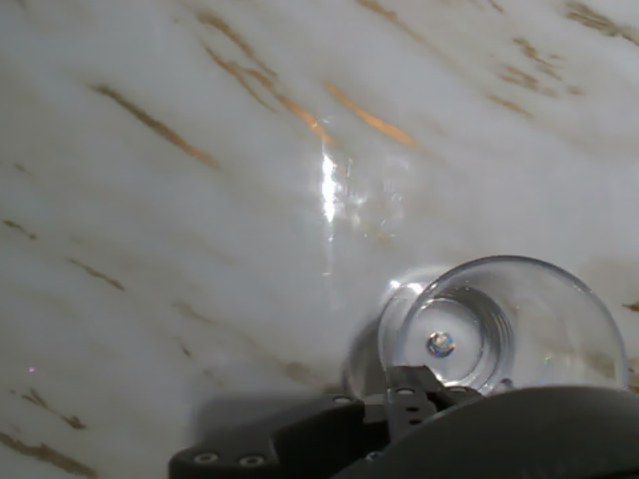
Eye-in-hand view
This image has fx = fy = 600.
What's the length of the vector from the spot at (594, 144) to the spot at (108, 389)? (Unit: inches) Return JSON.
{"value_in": 13.1}
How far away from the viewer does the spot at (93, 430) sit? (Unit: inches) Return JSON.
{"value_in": 14.0}
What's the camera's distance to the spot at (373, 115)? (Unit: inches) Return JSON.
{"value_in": 14.8}
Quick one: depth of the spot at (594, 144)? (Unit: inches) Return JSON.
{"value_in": 14.9}
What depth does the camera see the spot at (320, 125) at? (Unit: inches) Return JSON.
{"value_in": 14.7}
